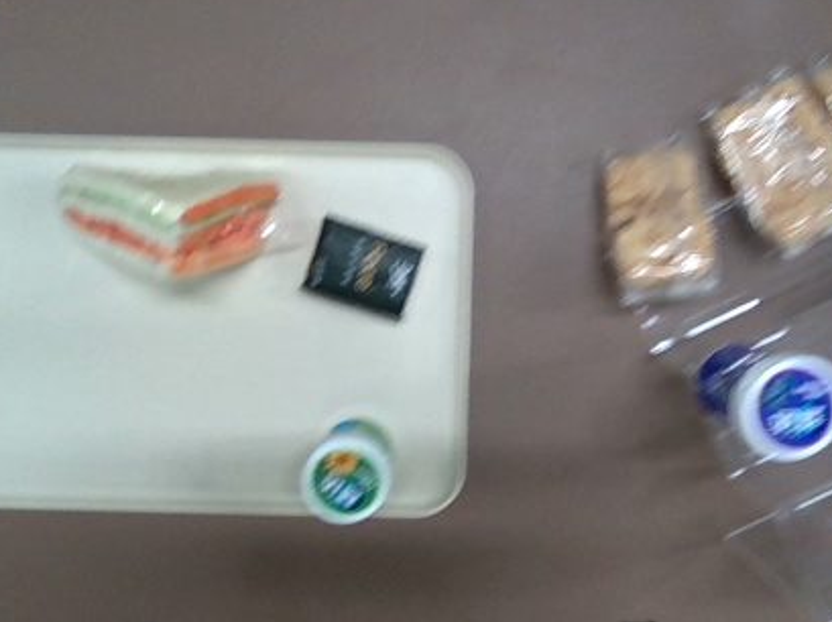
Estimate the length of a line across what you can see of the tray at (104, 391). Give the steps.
Actual span ≈ 27.0 cm
Edges: (193, 510), (202, 140)
Apparent span = √((202 - 193)² + (510 - 140)²) = 370 px
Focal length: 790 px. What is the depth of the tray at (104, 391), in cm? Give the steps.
Depth = focal length · actual span / apparent span = 790 · 27.0 / 370 = 57.6 cm
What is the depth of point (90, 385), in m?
0.57
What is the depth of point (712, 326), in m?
0.57
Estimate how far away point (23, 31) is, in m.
0.54
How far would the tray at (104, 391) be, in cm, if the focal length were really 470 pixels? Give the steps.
Depth = focal length · actual span / apparent span = 470 · 27.0 / 370 = 34.3 cm
